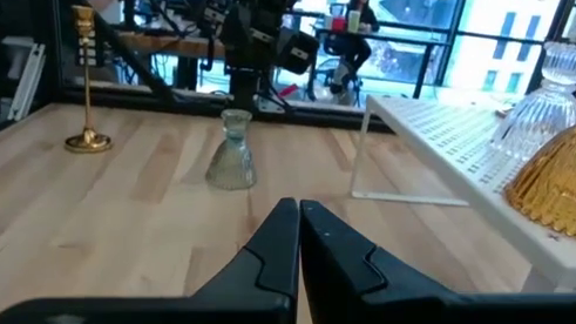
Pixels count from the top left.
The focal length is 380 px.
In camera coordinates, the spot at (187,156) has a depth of 56.3 cm.
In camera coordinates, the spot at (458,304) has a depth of 3.6 cm.
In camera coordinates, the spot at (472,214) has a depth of 51.5 cm.
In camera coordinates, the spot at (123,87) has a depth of 76.5 cm.
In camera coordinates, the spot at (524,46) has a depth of 397.6 cm.
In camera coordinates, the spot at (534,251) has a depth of 19.8 cm.
